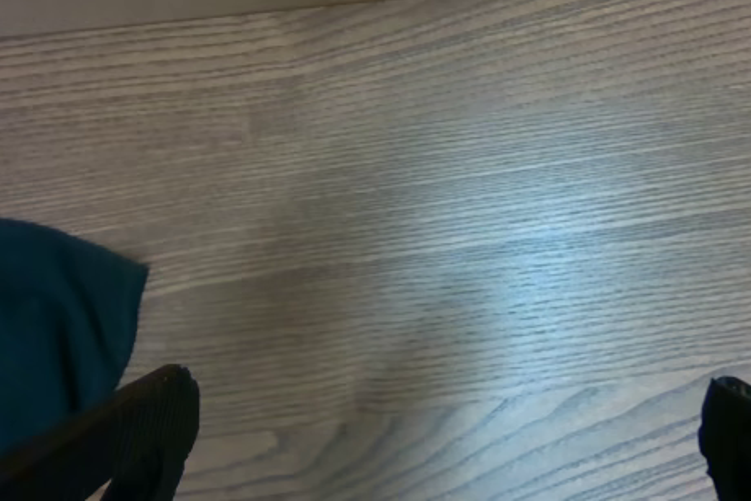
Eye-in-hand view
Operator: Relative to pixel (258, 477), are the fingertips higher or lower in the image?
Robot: higher
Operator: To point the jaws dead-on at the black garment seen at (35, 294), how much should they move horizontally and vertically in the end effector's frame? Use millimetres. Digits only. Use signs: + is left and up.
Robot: 232, -100
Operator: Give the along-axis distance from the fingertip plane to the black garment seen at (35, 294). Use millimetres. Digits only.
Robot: 170
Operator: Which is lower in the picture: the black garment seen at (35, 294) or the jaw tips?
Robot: the jaw tips
